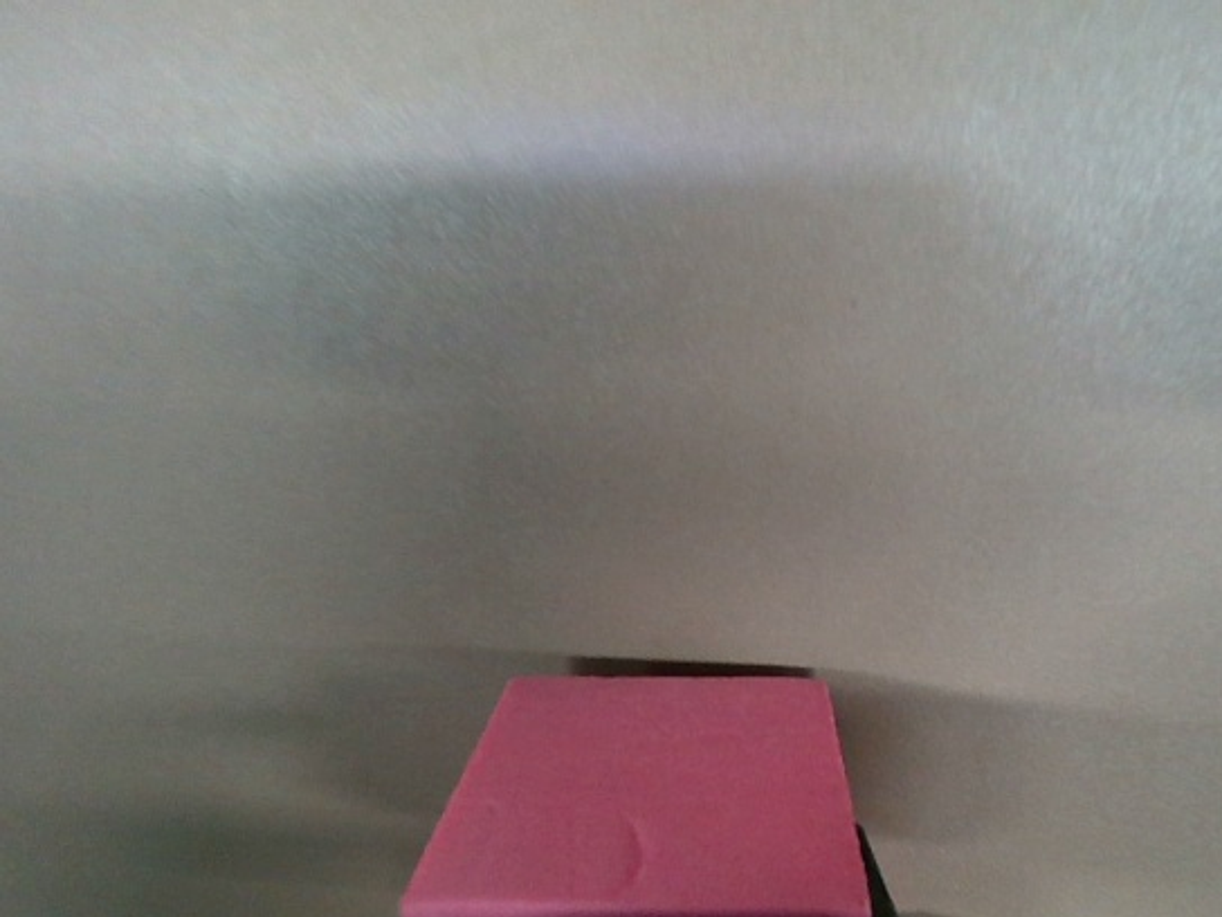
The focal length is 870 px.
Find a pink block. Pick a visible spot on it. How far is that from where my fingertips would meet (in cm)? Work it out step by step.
Where the fingertips would meet: at (667, 859), depth ~ 16.4 cm
Pink block: at (636, 904), depth ~ 11.4 cm
Ahead = object depth - fingertip depth = 11.4 - 16.4 = -5.0 cm
Right of the fingertips ~ -0.1 cm
Down from the fingertips ~ -1.2 cm
Total distance = sqrt(ahead**2 + right**2 + down**2) = sqrt((-5.0)**2 + (-0.1)**2 + (-1.2)**2) = 5.1 cm
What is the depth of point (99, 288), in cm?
16.2
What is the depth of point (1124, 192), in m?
0.132
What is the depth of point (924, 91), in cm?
13.2
